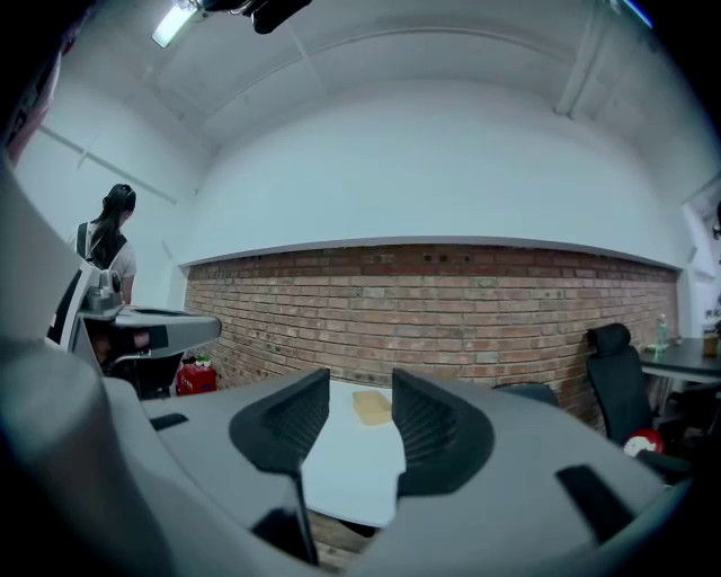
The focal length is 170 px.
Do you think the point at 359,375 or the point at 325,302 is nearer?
the point at 359,375

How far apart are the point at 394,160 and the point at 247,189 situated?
3.554 ft

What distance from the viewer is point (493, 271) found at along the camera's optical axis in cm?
68.0

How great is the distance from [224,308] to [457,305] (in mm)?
1537

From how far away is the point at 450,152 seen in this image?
2.244 feet

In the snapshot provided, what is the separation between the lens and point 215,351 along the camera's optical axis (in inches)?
42.24

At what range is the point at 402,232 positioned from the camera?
2.247 feet

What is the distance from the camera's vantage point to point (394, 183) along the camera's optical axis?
73.3 cm

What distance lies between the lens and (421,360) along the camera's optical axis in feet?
2.31

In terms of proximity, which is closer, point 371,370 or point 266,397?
point 266,397

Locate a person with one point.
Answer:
(108, 242)

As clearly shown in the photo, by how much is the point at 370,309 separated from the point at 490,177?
87.6 cm

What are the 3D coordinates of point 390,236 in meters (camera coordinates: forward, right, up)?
(0.698, 0.128, 0.215)

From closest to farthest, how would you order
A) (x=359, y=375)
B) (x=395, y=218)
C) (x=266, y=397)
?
(x=266, y=397), (x=395, y=218), (x=359, y=375)

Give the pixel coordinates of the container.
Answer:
(371, 408)

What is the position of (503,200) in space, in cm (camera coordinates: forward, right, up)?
(58.6, 64.3, 39.2)

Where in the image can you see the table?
[349, 468]

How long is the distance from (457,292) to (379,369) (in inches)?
19.94

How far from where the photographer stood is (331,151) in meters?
0.88

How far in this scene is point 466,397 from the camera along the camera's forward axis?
0.202ft
